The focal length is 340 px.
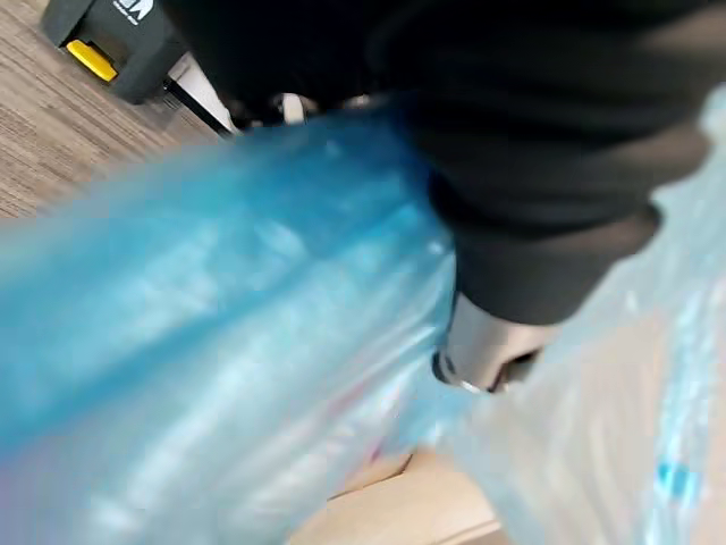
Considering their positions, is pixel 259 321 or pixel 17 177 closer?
pixel 259 321

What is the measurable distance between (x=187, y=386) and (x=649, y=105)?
138 millimetres

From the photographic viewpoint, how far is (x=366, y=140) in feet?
0.340

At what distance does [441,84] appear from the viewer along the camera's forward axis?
65 mm

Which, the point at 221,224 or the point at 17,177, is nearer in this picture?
the point at 221,224

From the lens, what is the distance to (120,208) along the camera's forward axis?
0.105 metres

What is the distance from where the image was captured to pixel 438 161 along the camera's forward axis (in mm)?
75

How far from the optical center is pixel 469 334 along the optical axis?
12.3cm

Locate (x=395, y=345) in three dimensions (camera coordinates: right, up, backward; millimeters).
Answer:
(8, -25, -135)

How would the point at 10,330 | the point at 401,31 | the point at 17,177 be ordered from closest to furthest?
1. the point at 401,31
2. the point at 10,330
3. the point at 17,177

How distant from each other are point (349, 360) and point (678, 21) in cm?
11.9

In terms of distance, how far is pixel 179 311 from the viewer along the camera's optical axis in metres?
0.110

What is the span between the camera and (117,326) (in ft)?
0.351

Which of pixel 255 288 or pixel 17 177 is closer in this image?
pixel 255 288

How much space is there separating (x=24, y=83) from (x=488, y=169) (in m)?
1.251

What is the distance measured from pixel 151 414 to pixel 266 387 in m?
0.037

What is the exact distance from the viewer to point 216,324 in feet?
0.372

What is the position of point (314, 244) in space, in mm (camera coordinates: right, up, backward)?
(-20, 12, -113)

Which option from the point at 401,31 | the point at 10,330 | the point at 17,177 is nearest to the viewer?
the point at 401,31

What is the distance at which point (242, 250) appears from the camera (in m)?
0.111

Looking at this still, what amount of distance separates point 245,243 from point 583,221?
94mm

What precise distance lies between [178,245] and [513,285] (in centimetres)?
10.2

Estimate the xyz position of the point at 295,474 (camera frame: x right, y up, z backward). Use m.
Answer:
(-0.037, -0.089, -0.159)
